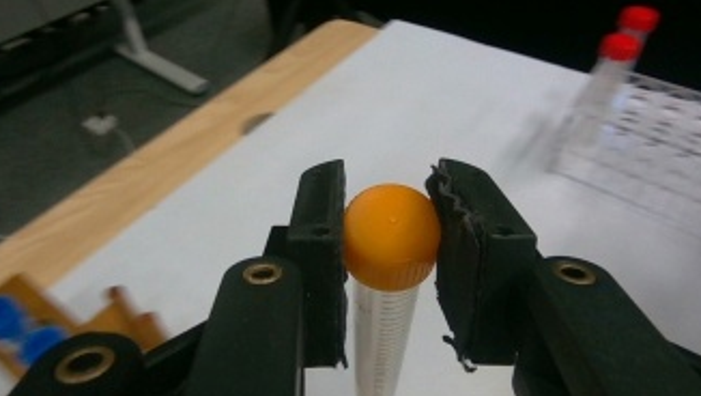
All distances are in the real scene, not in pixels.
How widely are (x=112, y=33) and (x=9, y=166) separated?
2.618 feet

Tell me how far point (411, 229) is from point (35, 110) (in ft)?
5.989

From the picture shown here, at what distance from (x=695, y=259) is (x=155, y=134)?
1.399 m

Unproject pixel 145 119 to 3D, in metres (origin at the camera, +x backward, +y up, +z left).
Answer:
(-1.479, 0.252, 0.658)

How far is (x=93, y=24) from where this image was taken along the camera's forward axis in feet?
6.404

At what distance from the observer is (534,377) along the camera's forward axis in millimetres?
71

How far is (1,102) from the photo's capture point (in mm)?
1574

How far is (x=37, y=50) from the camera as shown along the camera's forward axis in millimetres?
1811

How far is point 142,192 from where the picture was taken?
434 millimetres

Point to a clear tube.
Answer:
[381,343]

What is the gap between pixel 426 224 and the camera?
0.282 ft

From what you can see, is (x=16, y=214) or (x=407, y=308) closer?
(x=407, y=308)

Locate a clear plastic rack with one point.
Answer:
(689, 153)

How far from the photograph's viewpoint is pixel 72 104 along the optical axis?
61.19 inches

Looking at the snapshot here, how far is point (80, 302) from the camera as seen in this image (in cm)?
33.1

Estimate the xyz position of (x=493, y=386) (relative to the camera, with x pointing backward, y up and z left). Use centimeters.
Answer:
(-28.8, -11.5, -8.7)

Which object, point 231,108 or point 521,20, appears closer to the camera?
point 231,108

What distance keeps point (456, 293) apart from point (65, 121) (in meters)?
1.712

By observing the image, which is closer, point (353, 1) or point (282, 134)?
point (282, 134)
